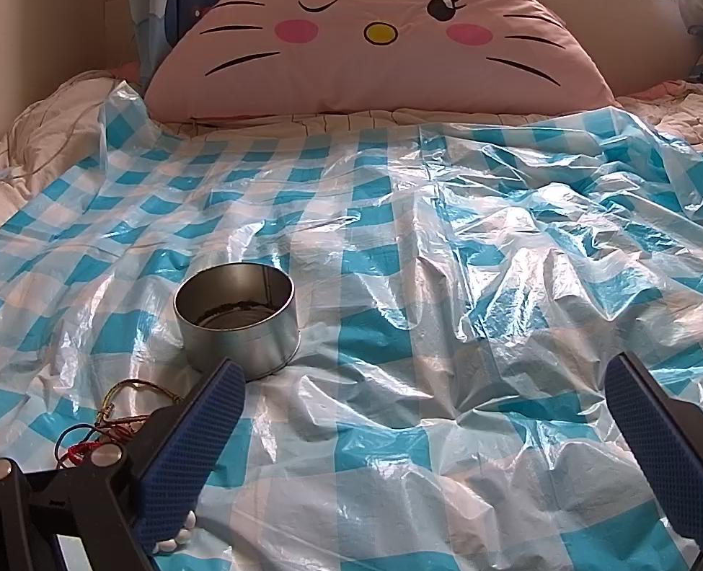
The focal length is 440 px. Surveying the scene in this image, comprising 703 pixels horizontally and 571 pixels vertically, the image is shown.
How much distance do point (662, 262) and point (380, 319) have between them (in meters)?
0.272

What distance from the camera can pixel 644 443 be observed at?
82mm

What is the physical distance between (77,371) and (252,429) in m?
0.163

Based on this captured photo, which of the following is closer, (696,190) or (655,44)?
(696,190)

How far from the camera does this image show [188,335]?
0.295 meters

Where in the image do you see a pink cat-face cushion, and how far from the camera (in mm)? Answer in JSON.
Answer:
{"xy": [378, 42], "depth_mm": 861}

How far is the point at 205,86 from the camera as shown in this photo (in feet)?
2.998

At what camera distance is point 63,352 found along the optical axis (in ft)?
1.017

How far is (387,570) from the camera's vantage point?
0.162 m

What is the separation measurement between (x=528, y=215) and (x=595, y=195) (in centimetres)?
13.4

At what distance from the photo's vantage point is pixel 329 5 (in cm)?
85.9

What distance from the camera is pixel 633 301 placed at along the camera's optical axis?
0.281 metres

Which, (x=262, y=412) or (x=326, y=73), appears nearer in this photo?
(x=262, y=412)

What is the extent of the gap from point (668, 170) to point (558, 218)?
0.640ft

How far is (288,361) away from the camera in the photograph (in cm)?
31.2

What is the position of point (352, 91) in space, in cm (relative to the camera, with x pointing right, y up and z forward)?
(-0.8, 42.7, 91.8)

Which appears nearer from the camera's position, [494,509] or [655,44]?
[494,509]

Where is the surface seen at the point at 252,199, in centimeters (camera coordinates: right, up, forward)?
(-14.0, 11.7, 60.2)
